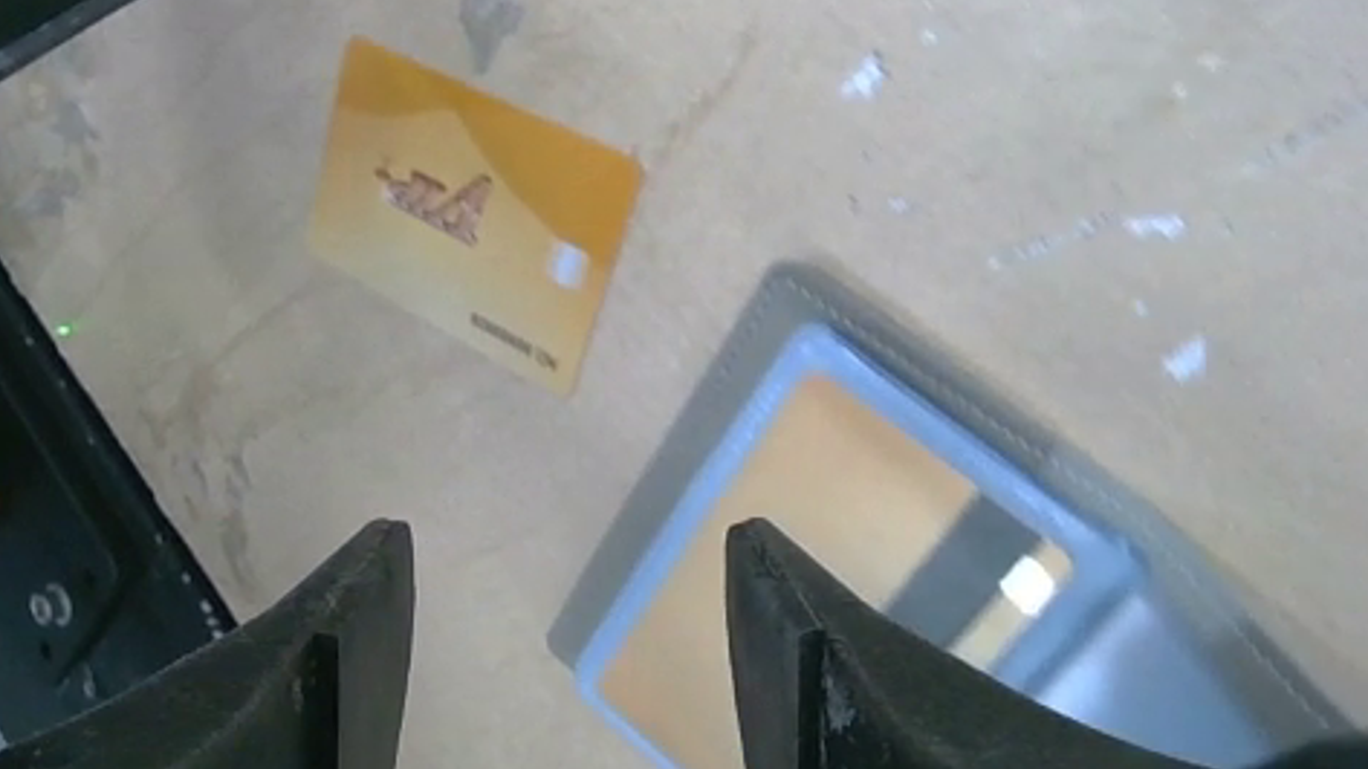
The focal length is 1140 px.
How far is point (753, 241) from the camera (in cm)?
21.6
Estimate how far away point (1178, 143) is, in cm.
17.3
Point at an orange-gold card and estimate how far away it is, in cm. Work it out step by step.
Location: (464, 203)
Opposite edges: (418, 315), (509, 105)
Size in pixels = √((509 - 418)² + (315 - 105)²) = 229 px
Physical size ≈ 5.3 cm
Depth = focal length · physical size / size in pixels = 1140 · 5.3 / 229 = 26.4 cm
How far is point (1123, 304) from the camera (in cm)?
18.2
